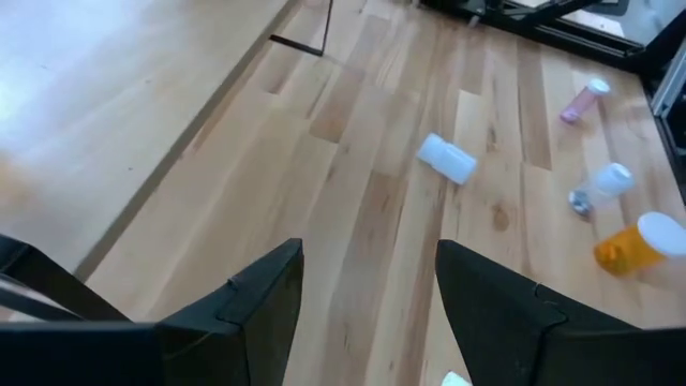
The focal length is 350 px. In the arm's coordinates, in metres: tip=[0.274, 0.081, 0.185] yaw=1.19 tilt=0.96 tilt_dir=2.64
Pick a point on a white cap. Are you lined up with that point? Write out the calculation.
White cap: at (662, 234)
Going straight down, the gripper lands at: (315, 363)
Error right in the image ≈ 0.316 m
Error up in the image ≈ 0.109 m
Image right, in the arm's axes = (cos(yaw), sin(yaw)) = (cos(1.19), sin(1.19)) = (0.372, 0.928)
Image up, in the arm's axes = (-sin(yaw), cos(yaw)) = (-0.928, 0.372)
Move = error right × image right + error up × image up = 0.316 × (0.372, 0.928) + 0.109 × (-0.928, 0.372) = (0.016, 0.334) m
Target = tip + move = (0.274, 0.081) + (0.016, 0.334) = (0.290, 0.415) m
Length of the move = √(0.016² + 0.334²) = 0.334 m
Lined up (within 0.02 m)? 0.334 ≥ 0.02, so no
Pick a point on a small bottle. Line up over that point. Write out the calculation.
Small bottle: at (611, 181)
Going straight down, the gripper lands at: (315, 363)
Error right in the image ≈ 0.303 m
Error up in the image ≈ 0.176 m
Image right, in the arm's axes = (cos(yaw), sin(yaw)) = (cos(1.19), sin(1.19)) = (0.372, 0.928)
Image up, in the arm's axes = (-sin(yaw), cos(yaw)) = (-0.928, 0.372)
Move = error right × image right + error up × image up = 0.303 × (0.372, 0.928) + 0.176 × (-0.928, 0.372) = (-0.051, 0.347) m
Target = tip + move = (0.274, 0.081) + (-0.051, 0.347) = (0.223, 0.428) m
Length of the move = √((-0.051)² + 0.347²) = 0.351 m
Lined up before moving (within 0.02 m)? 0.351 ≥ 0.02, so no
